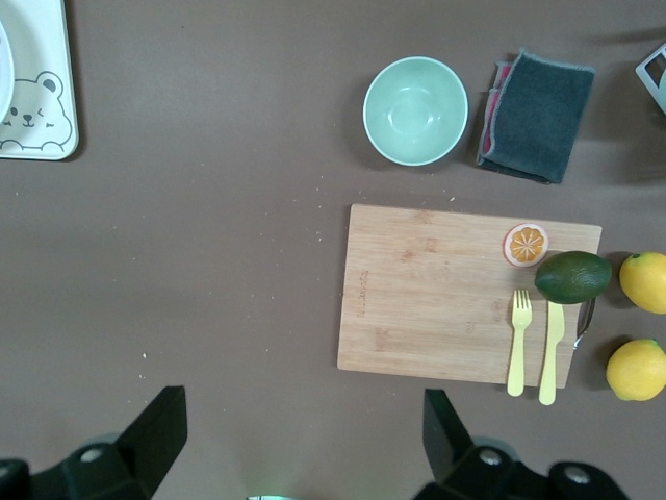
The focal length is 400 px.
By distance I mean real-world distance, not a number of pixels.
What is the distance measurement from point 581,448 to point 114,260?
74.3 centimetres

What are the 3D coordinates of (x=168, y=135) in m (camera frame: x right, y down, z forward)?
(-0.221, -0.153, 0.529)

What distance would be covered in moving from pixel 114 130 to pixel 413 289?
452 millimetres

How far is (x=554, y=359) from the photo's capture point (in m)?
0.556

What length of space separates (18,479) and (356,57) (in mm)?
507

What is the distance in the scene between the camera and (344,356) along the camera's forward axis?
573 millimetres

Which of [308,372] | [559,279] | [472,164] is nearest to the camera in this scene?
[559,279]

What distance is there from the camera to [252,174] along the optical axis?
1.756 feet

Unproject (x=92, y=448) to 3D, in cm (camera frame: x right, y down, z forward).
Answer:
(-6.5, 5.2, 10.6)

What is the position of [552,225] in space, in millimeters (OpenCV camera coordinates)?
(281, -34, 519)

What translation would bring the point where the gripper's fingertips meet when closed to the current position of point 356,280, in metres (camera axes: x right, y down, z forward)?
(0.039, -0.021, 0.383)

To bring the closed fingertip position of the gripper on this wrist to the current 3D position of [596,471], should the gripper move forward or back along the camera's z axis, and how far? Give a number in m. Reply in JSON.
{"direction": "back", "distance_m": 0.068}

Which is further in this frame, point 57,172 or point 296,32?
point 57,172

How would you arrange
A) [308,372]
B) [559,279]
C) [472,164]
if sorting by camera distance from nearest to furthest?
[559,279]
[472,164]
[308,372]

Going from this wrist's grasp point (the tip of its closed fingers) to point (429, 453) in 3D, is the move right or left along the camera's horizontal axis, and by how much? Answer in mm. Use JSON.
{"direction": "right", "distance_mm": 43}

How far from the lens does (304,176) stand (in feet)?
1.746

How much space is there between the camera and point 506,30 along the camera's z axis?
482 mm

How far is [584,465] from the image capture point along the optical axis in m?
0.099

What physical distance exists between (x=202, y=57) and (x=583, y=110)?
0.476m

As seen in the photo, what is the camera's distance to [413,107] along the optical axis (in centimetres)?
49.3

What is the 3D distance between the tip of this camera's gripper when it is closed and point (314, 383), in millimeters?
457

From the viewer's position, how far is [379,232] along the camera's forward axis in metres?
0.530

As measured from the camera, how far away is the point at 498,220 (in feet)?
1.702

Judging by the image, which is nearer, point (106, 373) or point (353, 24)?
point (353, 24)

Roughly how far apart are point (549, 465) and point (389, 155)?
1.740ft

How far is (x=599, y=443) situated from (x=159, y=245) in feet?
2.328

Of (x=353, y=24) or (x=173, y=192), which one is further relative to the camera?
(x=173, y=192)
